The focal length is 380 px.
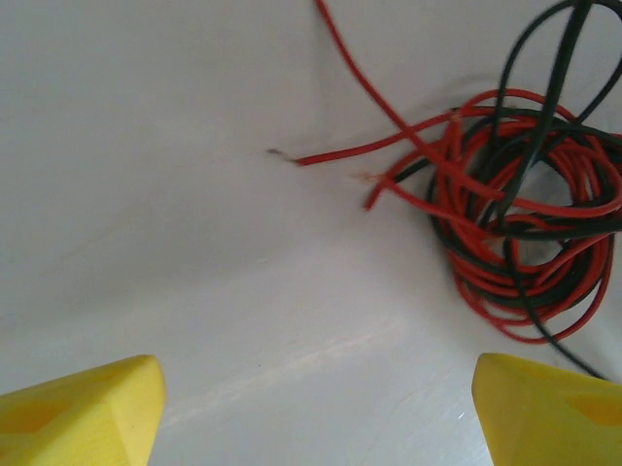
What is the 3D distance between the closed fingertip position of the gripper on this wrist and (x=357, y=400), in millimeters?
89

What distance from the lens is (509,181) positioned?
16.5cm

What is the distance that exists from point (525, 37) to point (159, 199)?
0.184 metres

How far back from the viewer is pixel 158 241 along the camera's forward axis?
13.7cm

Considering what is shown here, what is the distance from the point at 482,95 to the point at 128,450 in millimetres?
186

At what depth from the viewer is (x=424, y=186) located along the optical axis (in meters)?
0.174

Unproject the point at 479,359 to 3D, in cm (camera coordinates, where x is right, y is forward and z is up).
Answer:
(4.0, 9.2, -3.1)

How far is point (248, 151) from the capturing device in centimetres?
14.6

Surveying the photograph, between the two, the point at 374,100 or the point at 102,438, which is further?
the point at 374,100

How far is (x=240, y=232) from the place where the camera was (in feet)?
0.483

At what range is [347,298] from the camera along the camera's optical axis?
16.5 cm

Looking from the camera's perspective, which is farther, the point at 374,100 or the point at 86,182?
the point at 374,100

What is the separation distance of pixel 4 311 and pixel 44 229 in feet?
0.095

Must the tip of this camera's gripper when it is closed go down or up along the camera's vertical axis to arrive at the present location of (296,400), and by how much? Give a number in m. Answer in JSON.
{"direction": "down", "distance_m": 0.036}

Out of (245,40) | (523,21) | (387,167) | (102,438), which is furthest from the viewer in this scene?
(523,21)

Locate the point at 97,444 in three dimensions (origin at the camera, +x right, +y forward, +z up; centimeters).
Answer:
(-3.9, 6.8, -3.8)

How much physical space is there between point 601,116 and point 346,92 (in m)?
0.156

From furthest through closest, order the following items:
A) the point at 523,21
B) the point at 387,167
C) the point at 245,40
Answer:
the point at 523,21, the point at 387,167, the point at 245,40

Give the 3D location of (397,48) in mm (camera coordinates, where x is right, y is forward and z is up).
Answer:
(37, 164, 80)

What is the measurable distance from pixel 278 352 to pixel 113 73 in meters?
0.120

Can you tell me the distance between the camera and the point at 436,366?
0.184 metres

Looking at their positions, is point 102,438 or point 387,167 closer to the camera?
point 102,438

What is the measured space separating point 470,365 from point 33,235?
19.6cm

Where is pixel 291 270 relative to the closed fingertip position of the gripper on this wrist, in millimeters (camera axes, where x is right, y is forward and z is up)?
(-10, 62, 19)

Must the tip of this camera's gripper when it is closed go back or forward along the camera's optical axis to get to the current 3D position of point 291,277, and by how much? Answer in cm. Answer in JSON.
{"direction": "forward", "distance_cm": 6.2}

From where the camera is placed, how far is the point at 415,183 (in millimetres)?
173

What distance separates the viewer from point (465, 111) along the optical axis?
17.2 centimetres
